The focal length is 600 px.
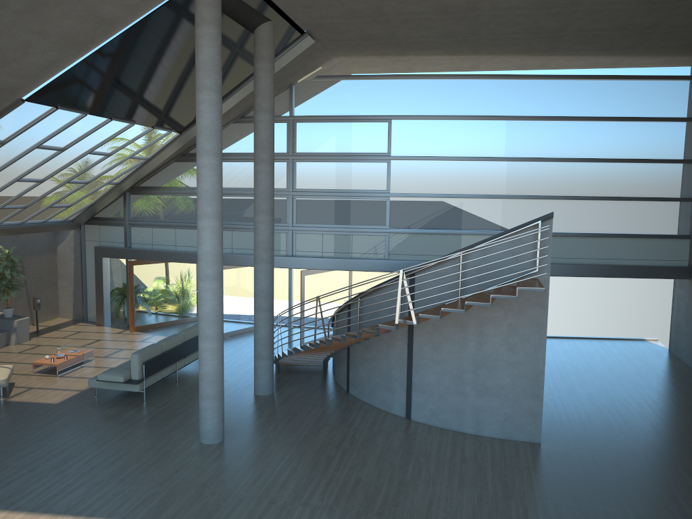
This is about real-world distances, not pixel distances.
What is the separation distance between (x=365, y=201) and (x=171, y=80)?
556 cm

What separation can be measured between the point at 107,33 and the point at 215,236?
333cm

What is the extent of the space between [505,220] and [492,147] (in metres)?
1.78

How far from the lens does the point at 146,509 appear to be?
7313 mm

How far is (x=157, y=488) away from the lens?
25.7 ft

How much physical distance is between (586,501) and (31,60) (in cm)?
958

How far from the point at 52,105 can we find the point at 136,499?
21.1ft

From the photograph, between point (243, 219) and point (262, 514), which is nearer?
point (262, 514)

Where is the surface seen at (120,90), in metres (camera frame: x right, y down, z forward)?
(-3.97, -2.97, 10.56)

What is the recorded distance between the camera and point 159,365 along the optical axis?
37.7ft

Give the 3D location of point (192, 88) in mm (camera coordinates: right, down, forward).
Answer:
(-3068, -3419, 11960)

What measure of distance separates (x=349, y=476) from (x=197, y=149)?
203 inches

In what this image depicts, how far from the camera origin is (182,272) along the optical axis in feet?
57.2

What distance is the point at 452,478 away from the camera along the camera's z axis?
8.23 metres

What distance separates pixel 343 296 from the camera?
643 inches

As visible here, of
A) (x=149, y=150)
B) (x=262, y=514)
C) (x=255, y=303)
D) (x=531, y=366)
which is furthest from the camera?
(x=149, y=150)

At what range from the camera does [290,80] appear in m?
14.4

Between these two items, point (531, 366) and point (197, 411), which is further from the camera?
point (197, 411)

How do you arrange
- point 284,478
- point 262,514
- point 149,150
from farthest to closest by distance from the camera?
point 149,150 > point 284,478 > point 262,514

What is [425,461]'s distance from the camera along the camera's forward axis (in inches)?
345

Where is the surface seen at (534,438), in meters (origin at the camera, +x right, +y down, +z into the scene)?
(2.97, 2.83, 9.46)

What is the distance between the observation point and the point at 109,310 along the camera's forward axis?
17.2 m
